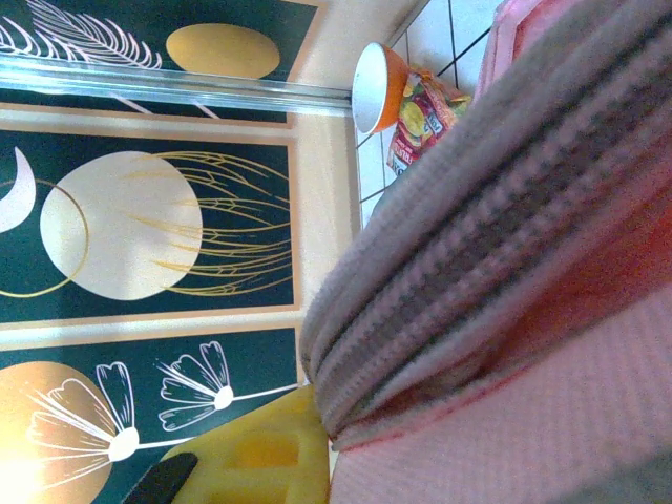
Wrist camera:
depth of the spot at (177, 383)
27.9 inches
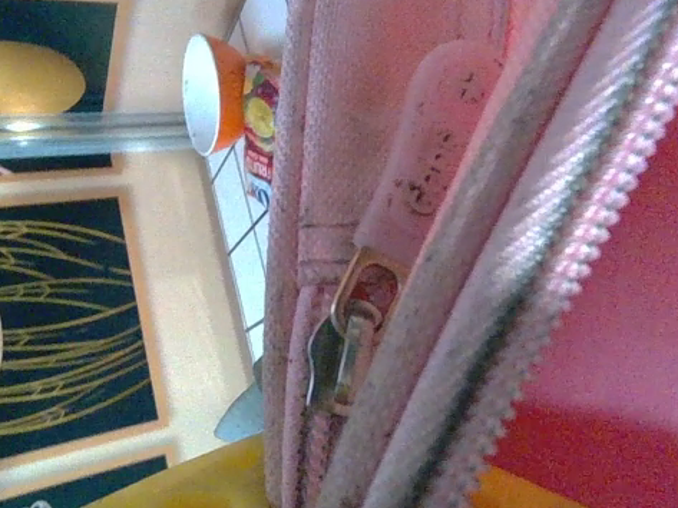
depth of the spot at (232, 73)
20.2 inches
